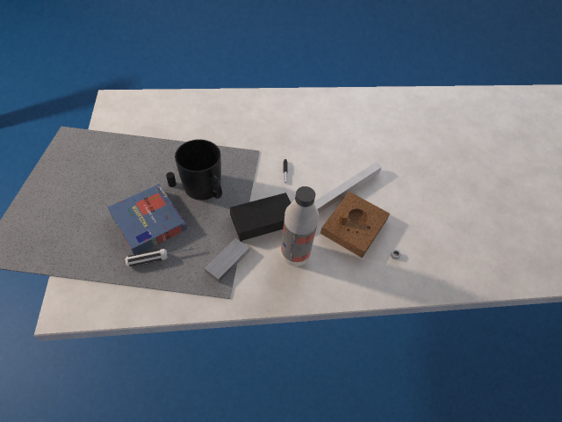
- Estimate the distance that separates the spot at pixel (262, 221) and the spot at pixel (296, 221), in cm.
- ~13.3 centimetres
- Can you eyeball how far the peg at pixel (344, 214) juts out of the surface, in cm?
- ~2.3 centimetres
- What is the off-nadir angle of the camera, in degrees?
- ~37 degrees
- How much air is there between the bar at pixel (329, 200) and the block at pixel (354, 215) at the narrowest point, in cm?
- ~0.7 centimetres
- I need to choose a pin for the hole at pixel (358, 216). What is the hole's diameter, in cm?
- ~3.8 centimetres
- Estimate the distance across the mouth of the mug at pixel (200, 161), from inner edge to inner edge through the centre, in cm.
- ~7.9 centimetres
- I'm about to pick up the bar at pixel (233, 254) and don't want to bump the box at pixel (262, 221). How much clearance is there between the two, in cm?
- ~0.5 centimetres
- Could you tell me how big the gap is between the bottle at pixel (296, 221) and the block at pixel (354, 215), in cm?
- ~3.9 centimetres
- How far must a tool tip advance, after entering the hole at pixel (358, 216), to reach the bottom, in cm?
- ~1.1 centimetres
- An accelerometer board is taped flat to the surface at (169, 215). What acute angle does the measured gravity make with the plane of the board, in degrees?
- ~90 degrees
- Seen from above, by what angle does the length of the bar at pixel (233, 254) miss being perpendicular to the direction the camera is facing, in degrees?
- ~52 degrees
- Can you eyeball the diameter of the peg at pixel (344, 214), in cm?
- ~1.5 centimetres
